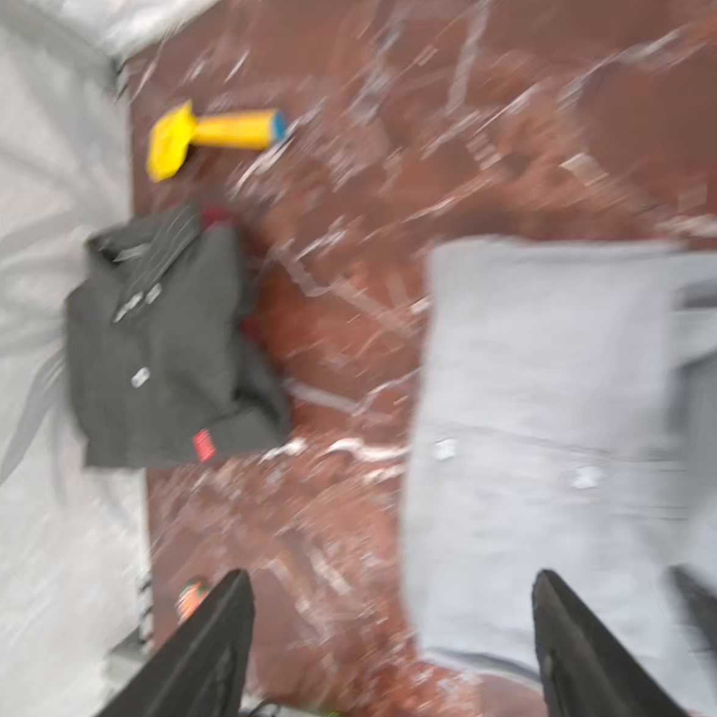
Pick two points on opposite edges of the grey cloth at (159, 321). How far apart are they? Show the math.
Real size ≈ 24.4 cm
Edges: (134, 221), (194, 461)
Size in the image = sqrt((194 - 134)^2 + (461 - 221)^2) = 247 px
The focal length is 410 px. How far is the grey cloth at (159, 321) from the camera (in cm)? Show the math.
Distance = focal length * real size / size in the image = 410 * 24.4 / 247 = 40.5 cm
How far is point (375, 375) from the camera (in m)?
0.371
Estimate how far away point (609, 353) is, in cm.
24.7
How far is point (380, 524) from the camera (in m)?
0.366
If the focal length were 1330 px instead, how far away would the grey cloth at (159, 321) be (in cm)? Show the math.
Distance = focal length * real size / size in the image = 1330 * 24.4 / 247 = 131.4 cm
